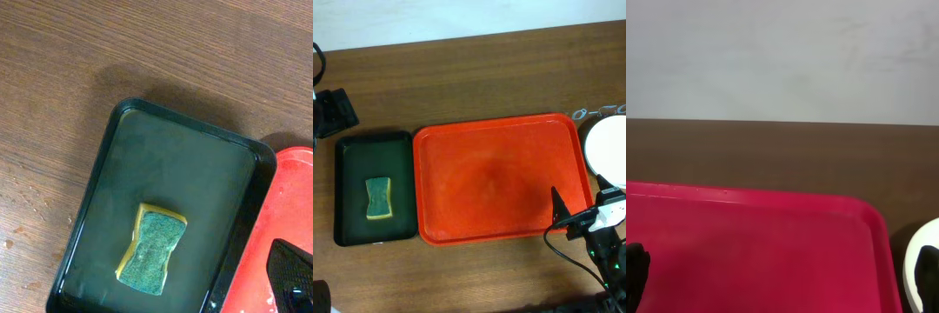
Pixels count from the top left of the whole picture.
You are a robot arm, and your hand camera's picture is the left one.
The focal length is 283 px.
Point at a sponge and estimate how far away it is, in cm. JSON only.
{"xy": [151, 249], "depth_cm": 32.4}
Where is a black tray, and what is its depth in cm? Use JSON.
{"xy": [112, 156], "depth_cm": 34.2}
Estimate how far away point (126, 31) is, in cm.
34.2
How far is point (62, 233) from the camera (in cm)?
35.2
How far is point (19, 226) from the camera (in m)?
0.35
